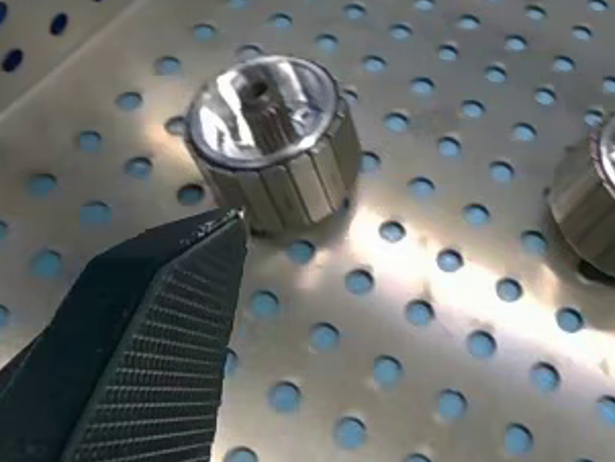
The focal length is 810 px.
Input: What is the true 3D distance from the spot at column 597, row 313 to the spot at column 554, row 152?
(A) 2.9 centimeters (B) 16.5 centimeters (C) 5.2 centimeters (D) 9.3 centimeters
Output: (C)
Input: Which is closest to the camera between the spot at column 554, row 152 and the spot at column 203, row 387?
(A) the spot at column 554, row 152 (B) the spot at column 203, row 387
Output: (B)
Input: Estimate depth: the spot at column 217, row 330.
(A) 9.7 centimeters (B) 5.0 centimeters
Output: (A)
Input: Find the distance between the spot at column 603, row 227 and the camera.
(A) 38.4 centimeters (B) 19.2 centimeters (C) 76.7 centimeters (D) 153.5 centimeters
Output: (B)
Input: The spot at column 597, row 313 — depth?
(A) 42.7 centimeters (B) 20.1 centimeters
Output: (B)
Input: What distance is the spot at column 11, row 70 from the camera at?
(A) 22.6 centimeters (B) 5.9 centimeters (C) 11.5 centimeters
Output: (A)
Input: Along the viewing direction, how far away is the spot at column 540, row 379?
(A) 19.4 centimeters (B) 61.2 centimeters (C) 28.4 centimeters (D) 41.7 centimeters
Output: (A)
